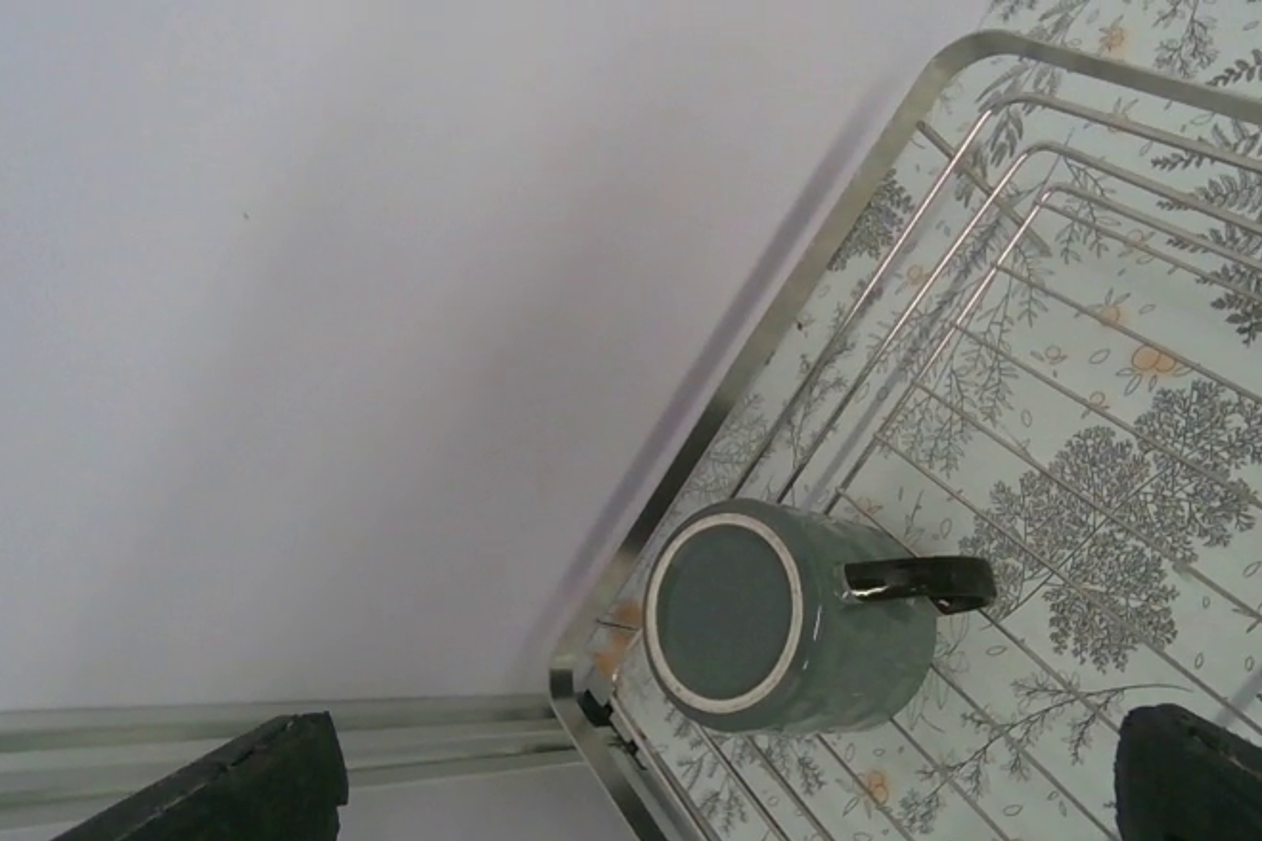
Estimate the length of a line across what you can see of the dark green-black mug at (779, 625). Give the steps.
Physical size ≈ 11.8 cm
Edges: (644, 592), (932, 664)
Size in the image = √((932 - 644)² + (664 - 592)²) = 297 px
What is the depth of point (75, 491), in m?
0.284
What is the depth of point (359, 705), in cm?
41.2
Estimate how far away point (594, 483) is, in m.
0.435
